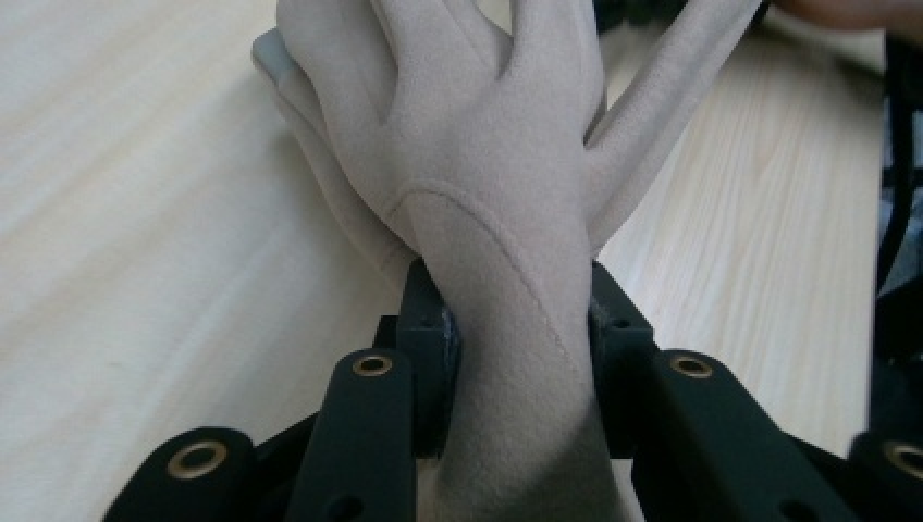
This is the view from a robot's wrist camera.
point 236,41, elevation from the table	0.0 centimeters.
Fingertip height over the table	5.1 centimeters.
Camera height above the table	15.4 centimeters.
